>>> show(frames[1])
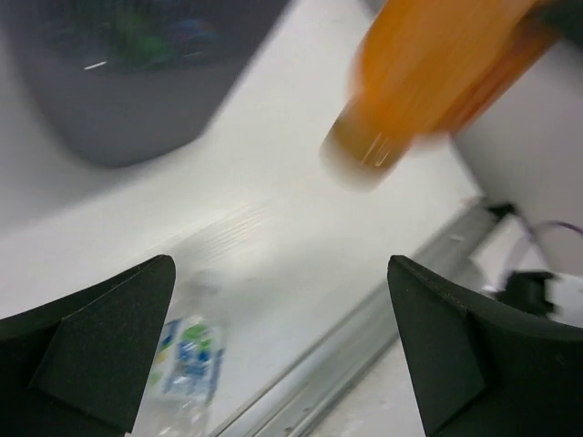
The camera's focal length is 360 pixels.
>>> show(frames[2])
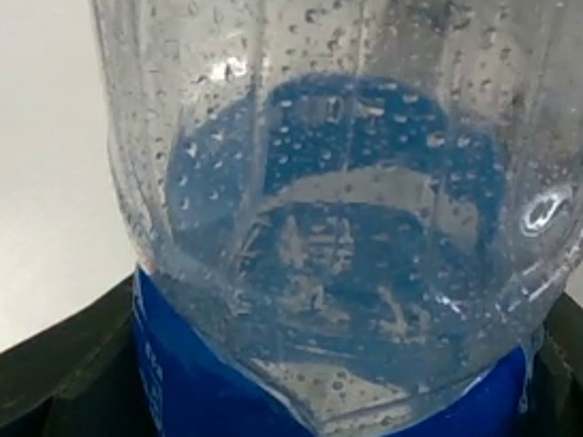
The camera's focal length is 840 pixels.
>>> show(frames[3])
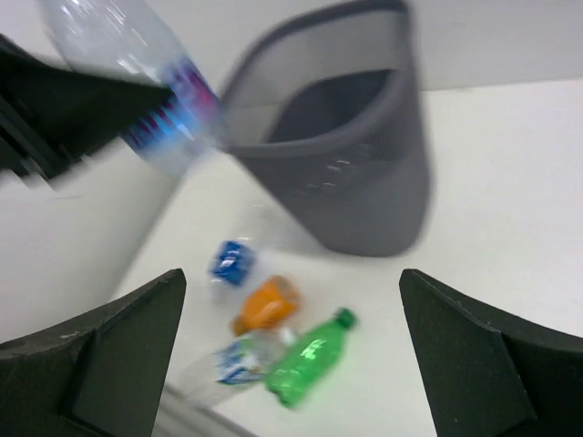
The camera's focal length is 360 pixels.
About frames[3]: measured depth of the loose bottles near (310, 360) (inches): 19.2
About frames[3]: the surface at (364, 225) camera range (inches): 19.5
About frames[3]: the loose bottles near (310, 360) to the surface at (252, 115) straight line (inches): 14.1
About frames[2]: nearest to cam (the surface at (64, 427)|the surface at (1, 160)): surface at (64, 427)
